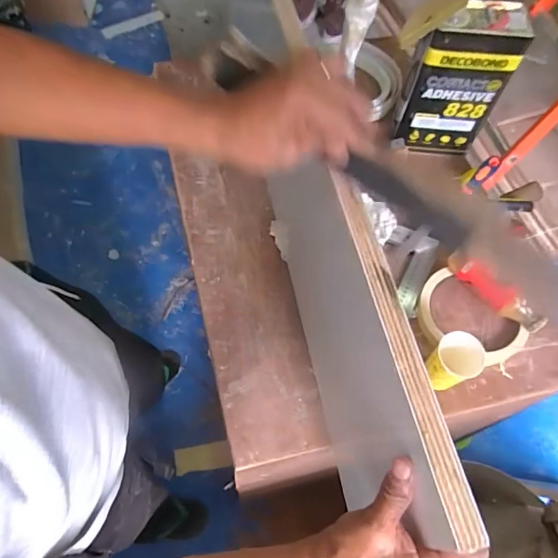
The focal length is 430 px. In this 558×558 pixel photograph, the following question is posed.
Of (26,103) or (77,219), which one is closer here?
(26,103)

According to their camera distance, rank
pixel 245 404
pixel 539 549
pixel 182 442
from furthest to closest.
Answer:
1. pixel 182 442
2. pixel 539 549
3. pixel 245 404

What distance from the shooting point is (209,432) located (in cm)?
133.3

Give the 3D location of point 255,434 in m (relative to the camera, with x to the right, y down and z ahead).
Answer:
(-0.037, 0.237, 0.624)

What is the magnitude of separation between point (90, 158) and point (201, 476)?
131.9 centimetres

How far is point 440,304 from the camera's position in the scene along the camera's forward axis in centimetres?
80.0

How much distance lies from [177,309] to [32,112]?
4.071 ft

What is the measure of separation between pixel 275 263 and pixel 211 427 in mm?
785

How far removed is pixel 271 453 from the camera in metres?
0.609

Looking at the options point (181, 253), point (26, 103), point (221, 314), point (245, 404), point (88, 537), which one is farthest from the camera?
point (181, 253)

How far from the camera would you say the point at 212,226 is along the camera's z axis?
2.650 ft

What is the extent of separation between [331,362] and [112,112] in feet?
1.654

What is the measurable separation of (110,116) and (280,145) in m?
0.143

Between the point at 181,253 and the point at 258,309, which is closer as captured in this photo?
the point at 258,309

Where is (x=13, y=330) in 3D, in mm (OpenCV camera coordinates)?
(-175, 35, 273)

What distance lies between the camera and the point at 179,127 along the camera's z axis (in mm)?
376

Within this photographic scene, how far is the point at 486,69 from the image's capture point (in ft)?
2.629

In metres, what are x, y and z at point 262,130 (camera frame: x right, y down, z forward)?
(-0.015, -0.118, 0.370)

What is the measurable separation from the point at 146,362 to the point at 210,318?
222 mm

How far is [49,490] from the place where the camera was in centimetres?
28.1

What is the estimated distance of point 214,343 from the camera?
2.302 ft

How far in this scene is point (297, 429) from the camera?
633 millimetres

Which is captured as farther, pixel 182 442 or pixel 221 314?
pixel 182 442
